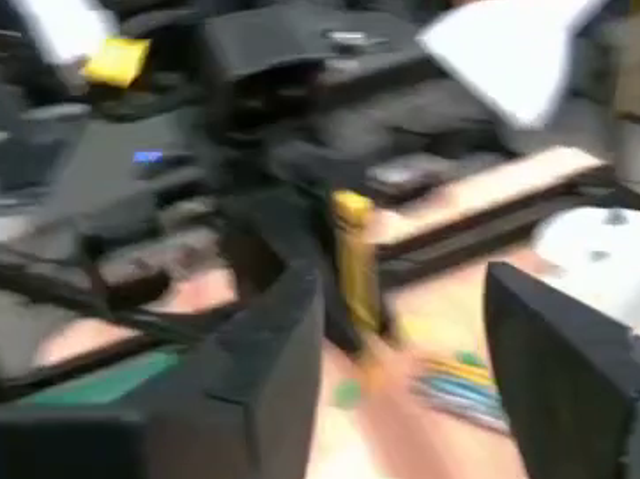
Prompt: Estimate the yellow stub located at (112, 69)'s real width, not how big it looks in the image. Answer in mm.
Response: That'd be about 27 mm.

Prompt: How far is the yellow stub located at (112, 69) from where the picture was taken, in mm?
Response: About 275 mm from the camera.

